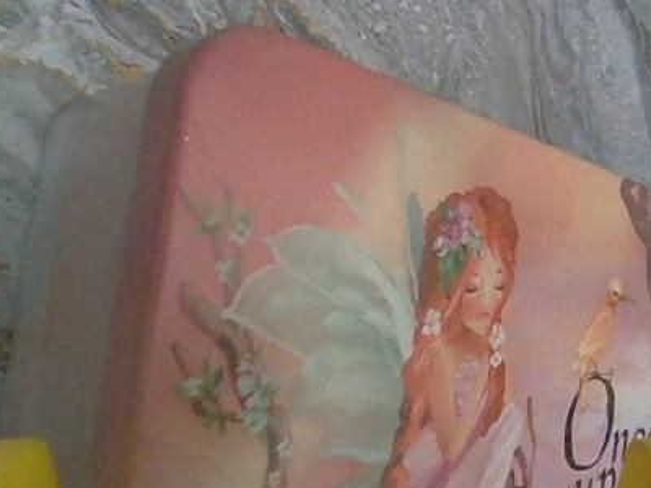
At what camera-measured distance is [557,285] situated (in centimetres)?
16.0

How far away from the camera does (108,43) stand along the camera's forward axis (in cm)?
17.2

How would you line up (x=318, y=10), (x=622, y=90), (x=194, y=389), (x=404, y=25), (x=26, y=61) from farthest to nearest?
(x=622, y=90)
(x=404, y=25)
(x=318, y=10)
(x=26, y=61)
(x=194, y=389)

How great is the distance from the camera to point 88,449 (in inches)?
4.02

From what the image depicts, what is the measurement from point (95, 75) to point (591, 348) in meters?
0.153

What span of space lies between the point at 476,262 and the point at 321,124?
5.1 cm

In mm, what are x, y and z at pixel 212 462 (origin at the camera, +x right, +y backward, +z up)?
(-18, -101, -35)

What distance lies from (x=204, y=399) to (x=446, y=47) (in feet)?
0.647

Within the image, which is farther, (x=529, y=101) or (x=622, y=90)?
(x=622, y=90)

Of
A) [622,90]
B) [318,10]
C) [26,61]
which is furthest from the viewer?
[622,90]

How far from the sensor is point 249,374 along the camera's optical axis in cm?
10.4

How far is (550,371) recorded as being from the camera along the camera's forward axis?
161mm

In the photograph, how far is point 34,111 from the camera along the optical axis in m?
0.162

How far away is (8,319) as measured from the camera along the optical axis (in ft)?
0.528

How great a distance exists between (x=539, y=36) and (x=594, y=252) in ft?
0.520

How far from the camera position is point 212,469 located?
10.1 cm

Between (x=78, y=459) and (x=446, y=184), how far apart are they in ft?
0.280

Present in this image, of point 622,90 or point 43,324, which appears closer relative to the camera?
point 43,324

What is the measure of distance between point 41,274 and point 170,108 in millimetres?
70

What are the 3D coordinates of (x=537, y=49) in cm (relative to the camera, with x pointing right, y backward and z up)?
(9.8, -29.2, 9.0)

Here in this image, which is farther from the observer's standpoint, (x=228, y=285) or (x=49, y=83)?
(x=49, y=83)

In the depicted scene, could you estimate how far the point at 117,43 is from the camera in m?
0.174

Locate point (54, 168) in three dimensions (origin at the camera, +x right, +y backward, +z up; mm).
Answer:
(-65, -152, 18)
